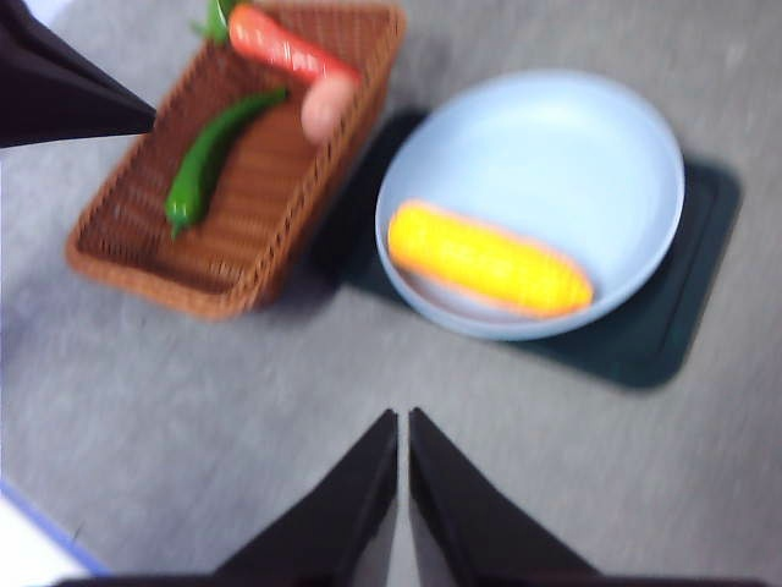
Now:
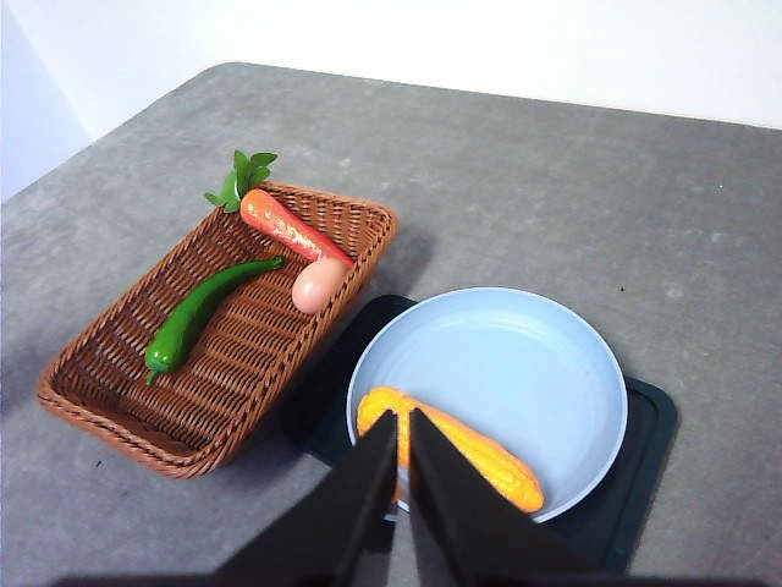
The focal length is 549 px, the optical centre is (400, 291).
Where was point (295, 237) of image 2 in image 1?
[293, 58]
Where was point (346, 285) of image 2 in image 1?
[357, 103]
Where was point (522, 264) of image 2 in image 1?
[555, 51]
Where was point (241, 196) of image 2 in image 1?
[227, 20]
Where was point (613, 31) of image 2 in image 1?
out of view
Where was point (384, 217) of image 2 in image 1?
[389, 18]
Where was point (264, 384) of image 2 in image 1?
[286, 218]
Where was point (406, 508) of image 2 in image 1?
[449, 322]
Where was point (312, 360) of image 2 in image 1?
[335, 191]
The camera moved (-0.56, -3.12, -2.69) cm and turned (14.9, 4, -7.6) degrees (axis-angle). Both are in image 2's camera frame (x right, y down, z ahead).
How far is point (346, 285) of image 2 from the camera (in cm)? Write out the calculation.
In image 1: (357, 103)
Lens distortion: small
Corrected for the turn = (357, 103) rotated by (-14.9, -4, 7.6) degrees = (336, 245)
Parallax in y = 245 - 285 = -40 px
Pixels from centre = 245 - 291 = -46 px
Depth = (focal length × move down - pixels from centre × move ahead) / parallax = (549 × (-3.12) - (-46) × (-2.69)) / (-40) = (-1712.88 - 123.74) / (-40) = -1836.62 / (-40) = 45.9 cm
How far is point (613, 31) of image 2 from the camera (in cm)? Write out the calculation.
In image 1: out of view, so can't triangulate
Depth ≈ 63.2 cm
